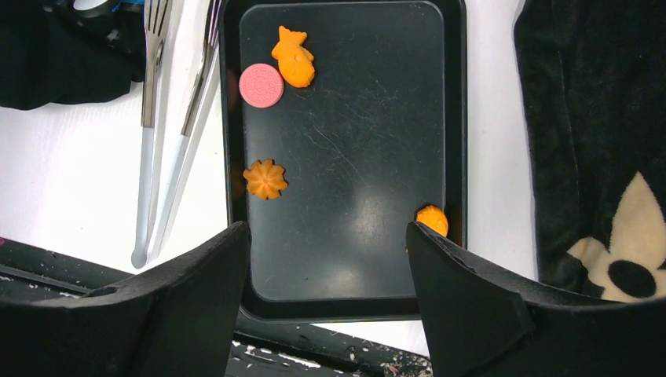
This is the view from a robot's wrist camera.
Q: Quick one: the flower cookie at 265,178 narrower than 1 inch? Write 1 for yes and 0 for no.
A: 0
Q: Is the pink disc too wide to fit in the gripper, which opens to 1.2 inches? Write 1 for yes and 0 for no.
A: 1
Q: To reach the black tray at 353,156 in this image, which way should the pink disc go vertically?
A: Down.
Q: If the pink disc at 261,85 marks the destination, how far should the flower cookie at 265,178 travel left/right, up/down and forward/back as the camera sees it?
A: Left 0.2 inches, then up 3.8 inches, then back 0.1 inches.
